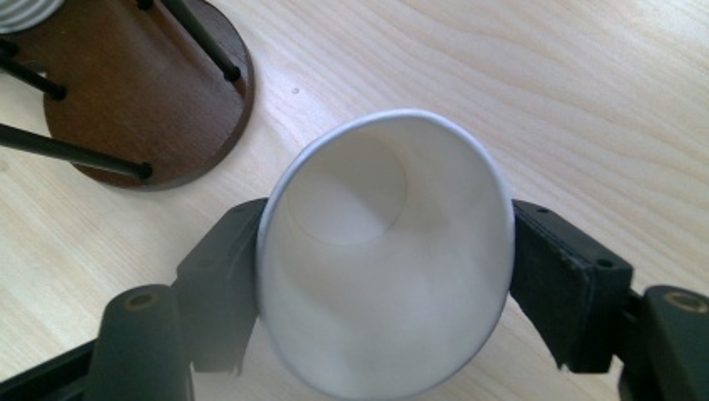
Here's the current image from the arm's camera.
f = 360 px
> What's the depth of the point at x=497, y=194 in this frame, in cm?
8.7cm.
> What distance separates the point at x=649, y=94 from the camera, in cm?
17.8cm.
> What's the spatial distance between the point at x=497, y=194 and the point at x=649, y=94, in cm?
15.2cm.
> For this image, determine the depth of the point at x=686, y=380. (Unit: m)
0.048m.
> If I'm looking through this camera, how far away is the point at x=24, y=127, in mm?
194mm.
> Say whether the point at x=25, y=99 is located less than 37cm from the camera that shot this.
Yep.
